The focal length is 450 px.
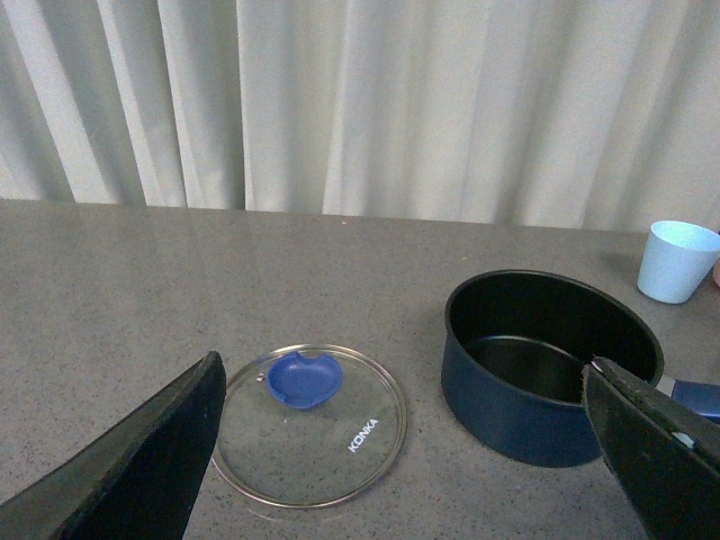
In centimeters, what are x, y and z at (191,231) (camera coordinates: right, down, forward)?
(-25.8, -7.1, 69.3)

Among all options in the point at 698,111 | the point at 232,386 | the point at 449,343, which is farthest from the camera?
the point at 698,111

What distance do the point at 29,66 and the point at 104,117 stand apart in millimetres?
106

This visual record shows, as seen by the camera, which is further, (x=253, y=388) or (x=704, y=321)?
(x=704, y=321)

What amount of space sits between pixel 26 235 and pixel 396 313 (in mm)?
577

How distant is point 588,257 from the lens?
64.0 centimetres

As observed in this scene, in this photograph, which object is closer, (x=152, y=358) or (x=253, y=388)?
(x=253, y=388)

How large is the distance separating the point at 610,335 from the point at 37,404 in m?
0.513

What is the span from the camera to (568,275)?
1.956 feet

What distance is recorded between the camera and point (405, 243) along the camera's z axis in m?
0.664

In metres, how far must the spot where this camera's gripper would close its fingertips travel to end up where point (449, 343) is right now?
0.272

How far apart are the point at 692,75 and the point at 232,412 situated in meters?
0.712

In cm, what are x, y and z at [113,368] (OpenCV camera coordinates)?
(-23.8, 8.9, 43.2)

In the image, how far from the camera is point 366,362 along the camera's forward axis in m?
0.438

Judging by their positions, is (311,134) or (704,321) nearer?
(704,321)

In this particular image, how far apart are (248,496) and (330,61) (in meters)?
0.541

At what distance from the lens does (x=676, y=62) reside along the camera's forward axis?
59.8cm

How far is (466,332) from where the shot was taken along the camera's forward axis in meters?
0.443

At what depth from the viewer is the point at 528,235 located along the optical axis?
0.693 meters

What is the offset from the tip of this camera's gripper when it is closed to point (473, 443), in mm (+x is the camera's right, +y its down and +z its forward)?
(85, 115, 265)

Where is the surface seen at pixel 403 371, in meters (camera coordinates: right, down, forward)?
(0.044, 0.092, 0.435)

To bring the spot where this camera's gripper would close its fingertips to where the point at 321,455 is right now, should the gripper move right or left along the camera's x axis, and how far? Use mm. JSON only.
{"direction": "left", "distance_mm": 38}

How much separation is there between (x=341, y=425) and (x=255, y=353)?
0.417 ft

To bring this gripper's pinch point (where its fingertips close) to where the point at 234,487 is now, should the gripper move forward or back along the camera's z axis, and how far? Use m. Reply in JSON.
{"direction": "forward", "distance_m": 0.225}

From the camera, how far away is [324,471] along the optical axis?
339mm

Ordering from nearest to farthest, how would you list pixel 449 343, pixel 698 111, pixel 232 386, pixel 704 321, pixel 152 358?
pixel 449 343 → pixel 232 386 → pixel 152 358 → pixel 704 321 → pixel 698 111

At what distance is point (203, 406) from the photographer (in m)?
0.088
